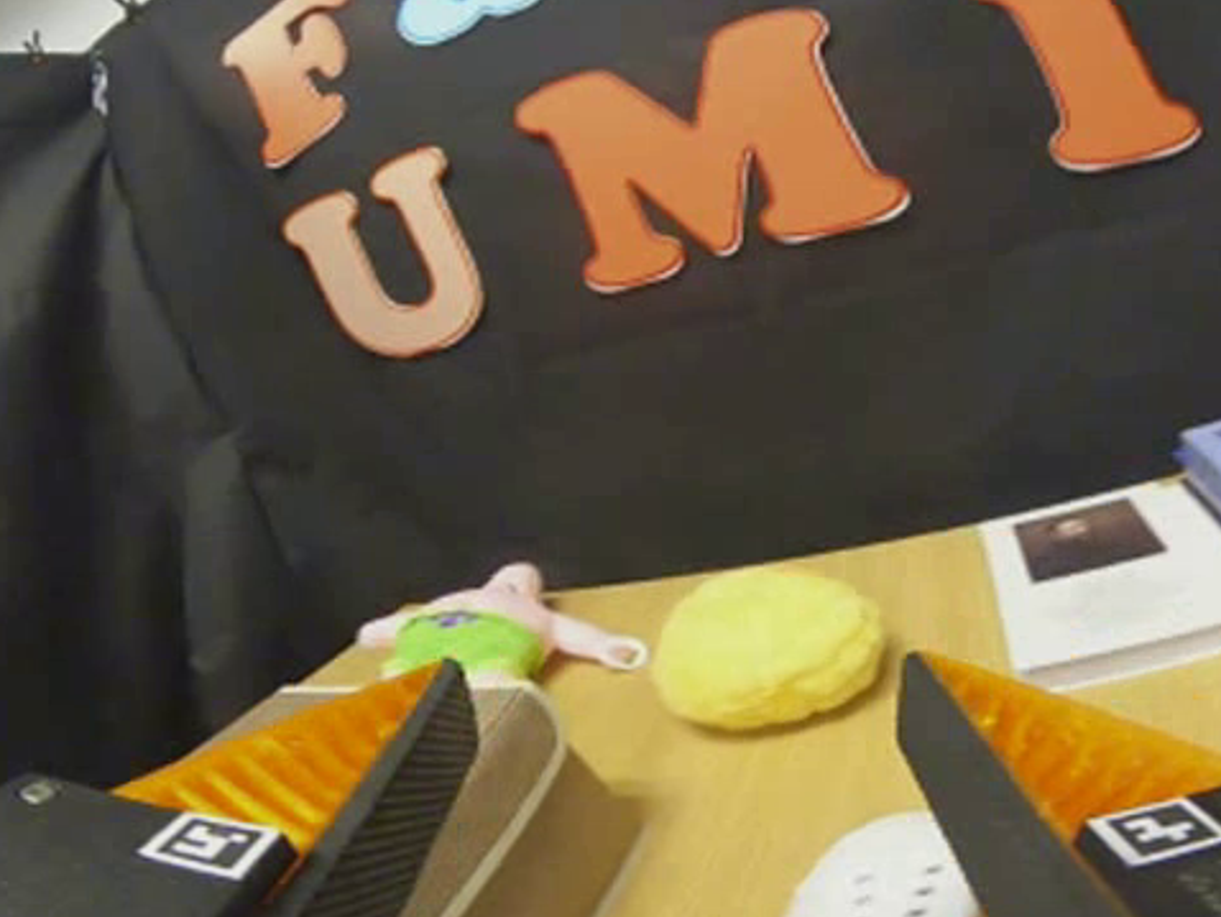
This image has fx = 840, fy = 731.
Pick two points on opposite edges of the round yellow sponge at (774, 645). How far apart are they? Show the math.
Physical size ≈ 14.8 cm
Edge pixels: (651, 658), (883, 635)
Apparent size = √((883 − 651)² + (658 − 635)²) = 233 px
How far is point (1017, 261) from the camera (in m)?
0.772
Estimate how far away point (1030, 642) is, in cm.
47.9
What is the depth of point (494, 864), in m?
0.314
